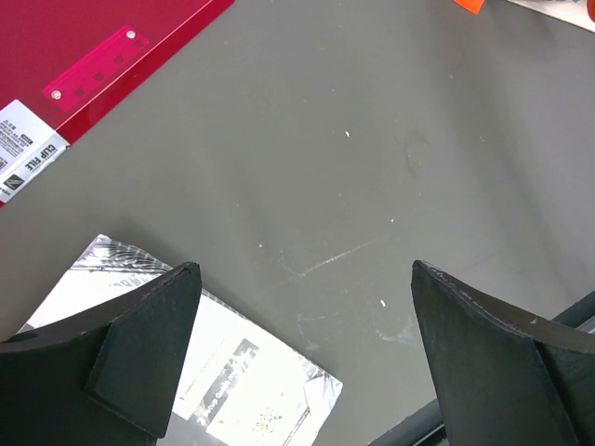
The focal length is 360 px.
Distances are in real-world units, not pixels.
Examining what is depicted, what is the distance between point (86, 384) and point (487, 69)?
21.19 inches

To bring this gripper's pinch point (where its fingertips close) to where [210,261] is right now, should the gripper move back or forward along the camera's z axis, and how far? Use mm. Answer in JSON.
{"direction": "forward", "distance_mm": 191}

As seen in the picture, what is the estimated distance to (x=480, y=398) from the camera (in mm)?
88

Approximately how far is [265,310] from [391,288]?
5.43 inches

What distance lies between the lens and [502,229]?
0.439 m

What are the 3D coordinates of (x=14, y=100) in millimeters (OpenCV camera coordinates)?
(-242, -103, 302)

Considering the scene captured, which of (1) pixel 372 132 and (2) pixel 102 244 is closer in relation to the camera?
(2) pixel 102 244

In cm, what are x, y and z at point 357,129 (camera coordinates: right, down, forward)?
(6.1, -10.4, 40.2)

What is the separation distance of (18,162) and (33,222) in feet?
0.167

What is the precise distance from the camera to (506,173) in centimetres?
45.2

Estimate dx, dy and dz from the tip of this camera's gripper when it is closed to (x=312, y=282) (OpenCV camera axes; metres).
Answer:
(0.010, 0.039, 0.216)

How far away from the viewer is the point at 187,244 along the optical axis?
1.103ft

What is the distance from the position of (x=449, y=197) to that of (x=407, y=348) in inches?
7.05

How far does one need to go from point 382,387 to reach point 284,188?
0.228 metres

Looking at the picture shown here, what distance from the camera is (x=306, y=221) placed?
0.371 meters

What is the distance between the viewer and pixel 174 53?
1.167ft

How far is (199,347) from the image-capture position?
0.314 metres

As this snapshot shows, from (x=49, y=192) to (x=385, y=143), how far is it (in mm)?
333

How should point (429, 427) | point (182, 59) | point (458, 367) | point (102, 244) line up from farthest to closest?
point (429, 427), point (182, 59), point (102, 244), point (458, 367)

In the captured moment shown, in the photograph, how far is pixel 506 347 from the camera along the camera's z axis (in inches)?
2.97

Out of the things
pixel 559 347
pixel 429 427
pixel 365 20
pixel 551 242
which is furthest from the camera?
pixel 551 242

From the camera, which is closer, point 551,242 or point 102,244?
point 102,244

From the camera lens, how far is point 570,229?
470 millimetres

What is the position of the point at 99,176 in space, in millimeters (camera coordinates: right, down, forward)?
(-182, -43, 323)

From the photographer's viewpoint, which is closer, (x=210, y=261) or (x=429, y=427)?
(x=210, y=261)

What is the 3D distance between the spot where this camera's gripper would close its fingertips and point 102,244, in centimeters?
20.3

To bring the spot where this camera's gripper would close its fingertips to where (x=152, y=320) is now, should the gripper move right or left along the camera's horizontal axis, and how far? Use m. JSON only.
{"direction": "left", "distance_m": 0.045}
